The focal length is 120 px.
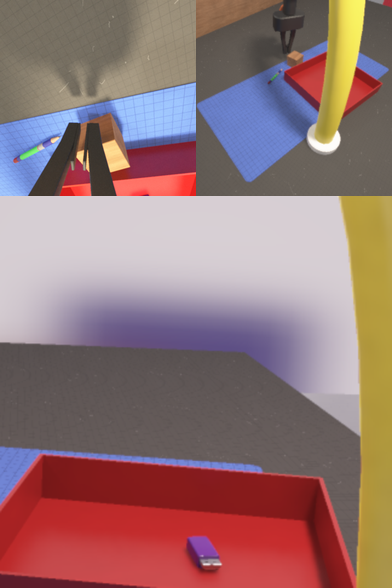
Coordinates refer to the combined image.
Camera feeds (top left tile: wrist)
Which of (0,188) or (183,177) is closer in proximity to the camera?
(183,177)

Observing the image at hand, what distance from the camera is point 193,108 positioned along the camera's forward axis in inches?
5.79

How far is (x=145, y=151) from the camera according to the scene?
174mm

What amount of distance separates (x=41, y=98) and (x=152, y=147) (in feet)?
0.563

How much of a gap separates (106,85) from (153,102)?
61mm

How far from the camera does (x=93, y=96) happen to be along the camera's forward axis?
14.2 centimetres

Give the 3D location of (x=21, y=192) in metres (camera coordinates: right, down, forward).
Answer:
(-0.161, 0.199, 0.245)

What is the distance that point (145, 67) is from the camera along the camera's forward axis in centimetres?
12.6

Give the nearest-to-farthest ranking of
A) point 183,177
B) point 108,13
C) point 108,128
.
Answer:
point 108,13 → point 108,128 → point 183,177

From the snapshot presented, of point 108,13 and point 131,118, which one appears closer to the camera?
point 108,13

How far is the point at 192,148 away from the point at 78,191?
218 millimetres

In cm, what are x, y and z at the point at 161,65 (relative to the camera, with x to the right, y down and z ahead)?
(6.8, -3.4, 12.5)

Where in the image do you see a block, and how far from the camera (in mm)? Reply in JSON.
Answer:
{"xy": [109, 143], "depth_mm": 112}

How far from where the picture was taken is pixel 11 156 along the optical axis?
0.627 ft

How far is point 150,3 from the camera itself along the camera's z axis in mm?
101

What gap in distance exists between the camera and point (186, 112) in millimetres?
150

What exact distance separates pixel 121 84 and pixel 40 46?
93 millimetres

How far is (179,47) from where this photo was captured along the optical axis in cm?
11.6

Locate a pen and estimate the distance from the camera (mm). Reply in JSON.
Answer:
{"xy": [36, 149], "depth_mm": 172}
